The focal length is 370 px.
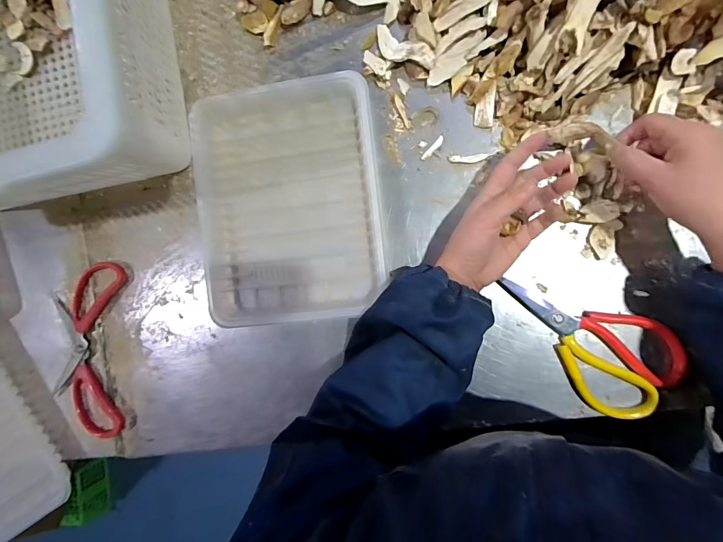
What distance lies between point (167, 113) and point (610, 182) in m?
0.47

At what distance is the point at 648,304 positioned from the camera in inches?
15.01

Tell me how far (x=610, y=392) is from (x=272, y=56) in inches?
20.84

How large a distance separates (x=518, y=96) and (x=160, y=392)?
0.55m

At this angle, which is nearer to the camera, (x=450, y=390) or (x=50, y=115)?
(x=450, y=390)

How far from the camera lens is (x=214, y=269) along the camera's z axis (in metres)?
0.43

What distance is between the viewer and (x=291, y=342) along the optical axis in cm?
43.8

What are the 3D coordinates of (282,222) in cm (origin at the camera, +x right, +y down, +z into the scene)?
(-9.6, -5.9, 43.9)

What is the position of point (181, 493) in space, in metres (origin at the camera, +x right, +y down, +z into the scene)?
(-0.778, 0.959, 1.602)

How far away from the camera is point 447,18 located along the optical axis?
38.2 centimetres

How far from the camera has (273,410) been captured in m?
0.45

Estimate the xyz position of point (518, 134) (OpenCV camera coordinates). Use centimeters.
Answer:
(16.6, -14.5, 38.9)

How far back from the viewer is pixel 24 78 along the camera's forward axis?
440 mm

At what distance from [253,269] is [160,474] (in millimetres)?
1513

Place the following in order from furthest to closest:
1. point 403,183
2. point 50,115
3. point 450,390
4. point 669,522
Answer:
point 50,115, point 403,183, point 450,390, point 669,522

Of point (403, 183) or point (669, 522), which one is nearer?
point (669, 522)

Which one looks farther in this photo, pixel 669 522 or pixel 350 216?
pixel 350 216

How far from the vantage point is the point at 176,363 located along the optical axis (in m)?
0.47

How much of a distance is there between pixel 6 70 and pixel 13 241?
0.706 ft

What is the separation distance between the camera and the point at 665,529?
218mm

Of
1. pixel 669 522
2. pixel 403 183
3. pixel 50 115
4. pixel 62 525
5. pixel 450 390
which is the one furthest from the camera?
pixel 62 525

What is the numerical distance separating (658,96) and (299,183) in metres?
0.38

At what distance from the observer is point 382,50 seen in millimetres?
402
